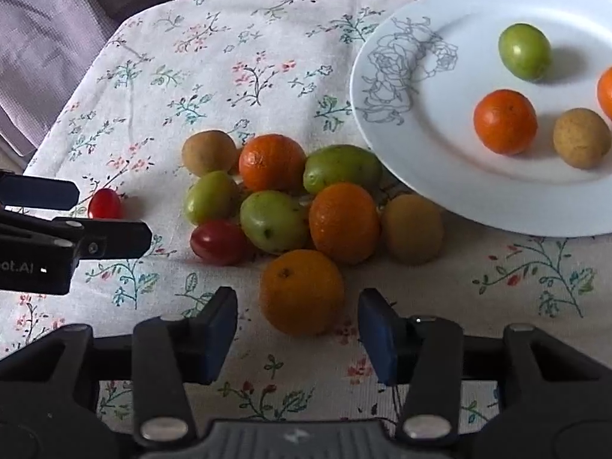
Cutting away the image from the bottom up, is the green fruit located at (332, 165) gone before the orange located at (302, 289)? No.
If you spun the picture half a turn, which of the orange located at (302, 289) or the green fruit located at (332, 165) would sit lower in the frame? The green fruit.
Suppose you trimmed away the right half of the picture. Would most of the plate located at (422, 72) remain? No.
